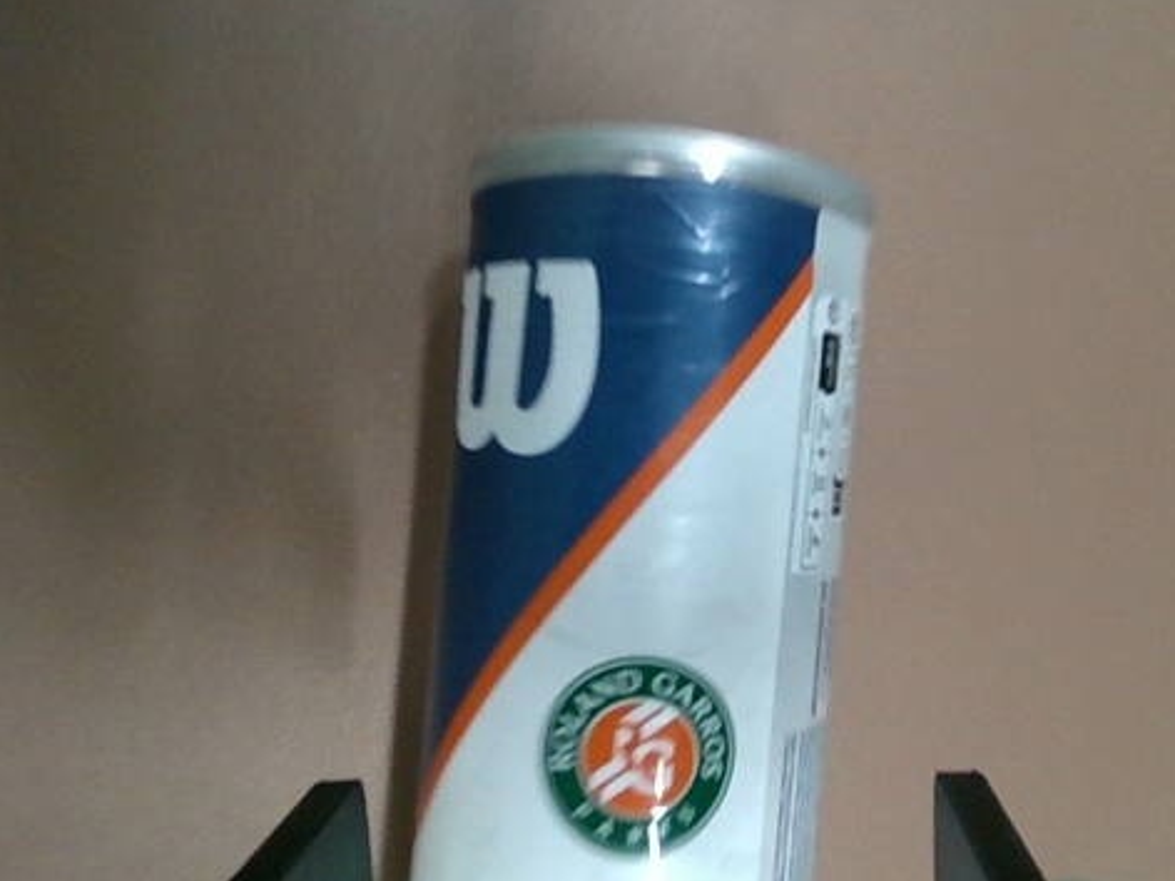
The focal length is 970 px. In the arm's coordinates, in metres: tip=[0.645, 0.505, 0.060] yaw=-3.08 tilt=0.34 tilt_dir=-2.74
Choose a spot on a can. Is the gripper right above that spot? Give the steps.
Can: at (638, 548)
Spot straight below the gripper: (654, 802)
Error right in the picture ≈ -0.005 m
Error up in the picture ≈ 0.044 m
Picture right, in the arm's axes = (cos(yaw), sin(yaw)) = (cos(-3.08), sin(-3.08)) = (-0.998, -0.062)
Picture up, in the arm's axes = (-sin(yaw), cos(yaw)) = (0.062, -0.998)
Move = error right · picture right + error up · picture up = -0.005 · (-0.998, -0.062) + 0.044 · (0.062, -0.998) = (0.008, -0.044) m
New position = tip + move = (0.645, 0.505) + (0.008, -0.044) = (0.653, 0.461) m
Distance to move = √(0.008² + (-0.044)²) = 0.045 m
Lined up (within 0.02 m)? 0.045 ≥ 0.02, so no
